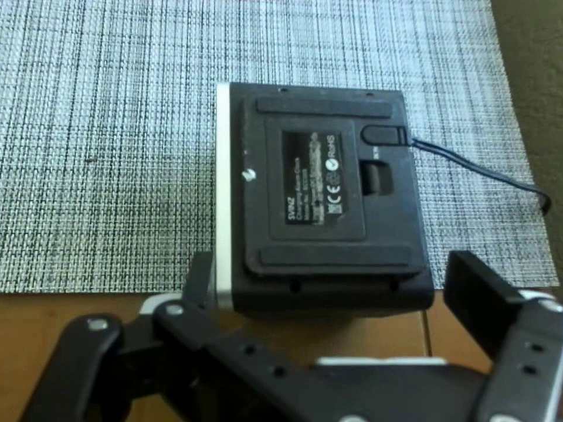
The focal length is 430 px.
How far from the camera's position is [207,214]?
0.22m

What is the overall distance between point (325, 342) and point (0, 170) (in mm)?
182

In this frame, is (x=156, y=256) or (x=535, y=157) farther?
(x=535, y=157)

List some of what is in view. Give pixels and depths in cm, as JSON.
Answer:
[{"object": "alarm clock", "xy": [330, 231], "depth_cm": 16.2}]

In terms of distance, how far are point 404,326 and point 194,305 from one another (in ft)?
0.47

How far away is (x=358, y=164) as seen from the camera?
17.2cm

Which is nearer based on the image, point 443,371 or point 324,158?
point 443,371

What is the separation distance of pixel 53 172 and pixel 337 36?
18.6 cm

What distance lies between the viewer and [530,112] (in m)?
0.29

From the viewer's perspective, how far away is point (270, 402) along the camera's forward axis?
7.8cm

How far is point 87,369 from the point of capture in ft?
0.29

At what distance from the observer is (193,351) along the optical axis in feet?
0.31

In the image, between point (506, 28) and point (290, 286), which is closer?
point (290, 286)

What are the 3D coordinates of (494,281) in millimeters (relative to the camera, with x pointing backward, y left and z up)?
(-137, -65, -22)

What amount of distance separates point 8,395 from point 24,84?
15.4cm

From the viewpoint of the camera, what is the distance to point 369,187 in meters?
0.17

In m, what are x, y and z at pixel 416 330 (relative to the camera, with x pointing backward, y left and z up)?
(-0.227, -0.069, -0.062)

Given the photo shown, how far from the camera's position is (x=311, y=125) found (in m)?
0.17
